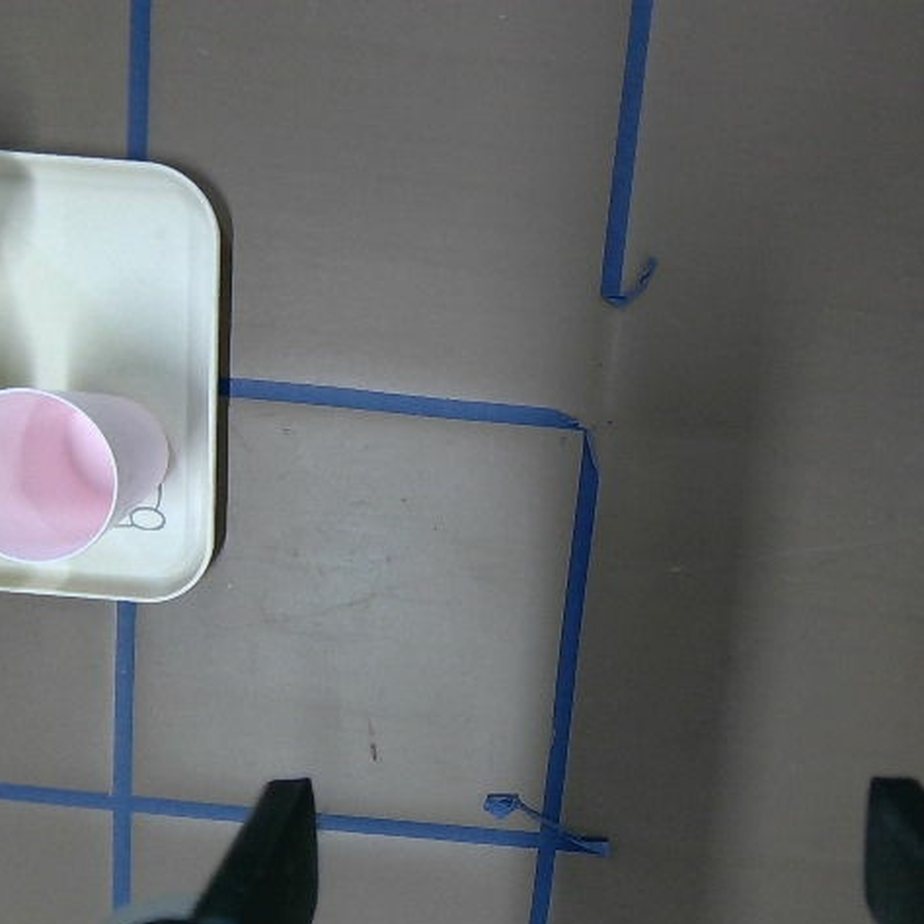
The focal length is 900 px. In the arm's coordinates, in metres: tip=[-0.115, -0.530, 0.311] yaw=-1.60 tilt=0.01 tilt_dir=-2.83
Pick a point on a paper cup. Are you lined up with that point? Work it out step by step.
Paper cup: pixel (45, 468)
Where the gripper would land: (554, 505)
Error right in the picture: about -0.254 m
Error up in the picture: about 0.029 m
Picture right, in the arm's axes = (cos(yaw), sin(yaw)) = (cos(-1.60), sin(-1.60)) = (-0.029, -1.000)
Picture up, in the arm's axes = (-sin(yaw), cos(yaw)) = (1.000, -0.029)
Move = error right * picture right + error up * picture up = -0.254 * (-0.029, -1.000) + 0.029 * (1.000, -0.029) = (0.036, 0.253) m
Goal = tip + move = (-0.115, -0.530) + (0.036, 0.253) = (-0.079, -0.277) m
Distance to move = sqrt(0.036^2 + 0.253^2) = 0.256 m
Lined up (within 0.02 m)? 0.256 >= 0.02, so no
